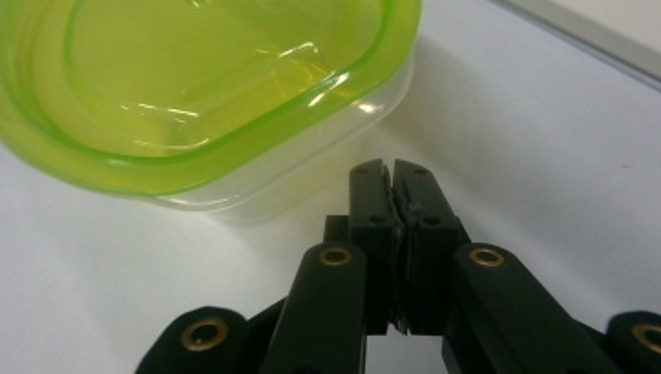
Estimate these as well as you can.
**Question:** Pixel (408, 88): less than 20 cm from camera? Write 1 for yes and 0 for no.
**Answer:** 1

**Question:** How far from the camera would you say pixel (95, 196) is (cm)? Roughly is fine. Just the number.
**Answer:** 14

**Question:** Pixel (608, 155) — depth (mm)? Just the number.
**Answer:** 128

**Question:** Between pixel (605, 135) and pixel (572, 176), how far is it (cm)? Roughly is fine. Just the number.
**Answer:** 2

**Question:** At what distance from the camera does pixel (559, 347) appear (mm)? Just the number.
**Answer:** 50

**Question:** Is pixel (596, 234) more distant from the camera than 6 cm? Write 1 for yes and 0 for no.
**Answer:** 1

